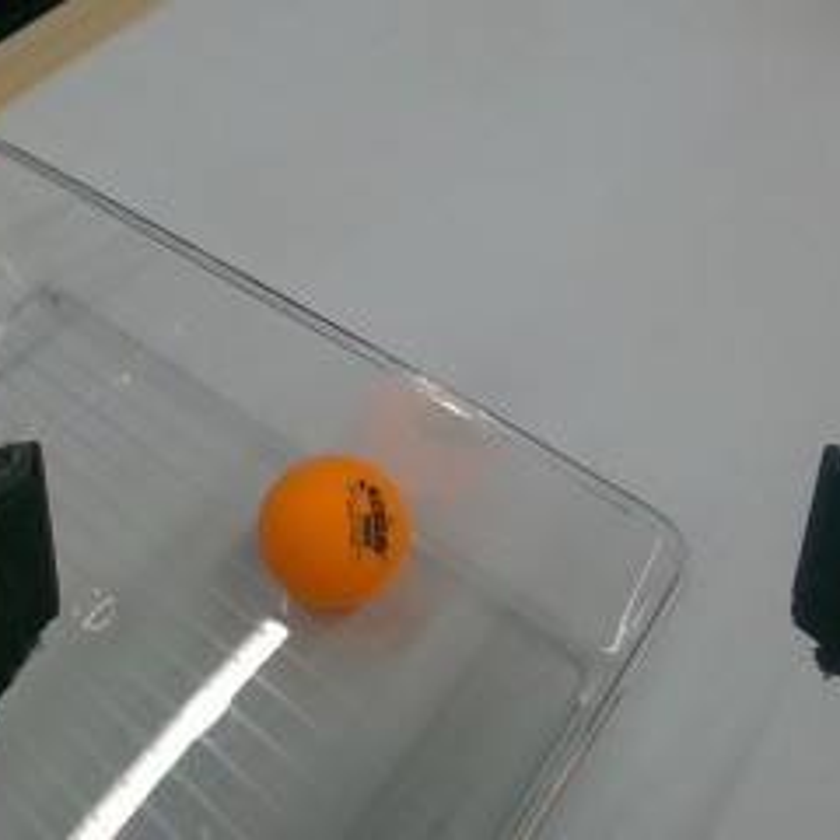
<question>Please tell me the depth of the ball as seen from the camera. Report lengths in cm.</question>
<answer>19.0 cm</answer>
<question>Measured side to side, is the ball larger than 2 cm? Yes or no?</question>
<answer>yes</answer>
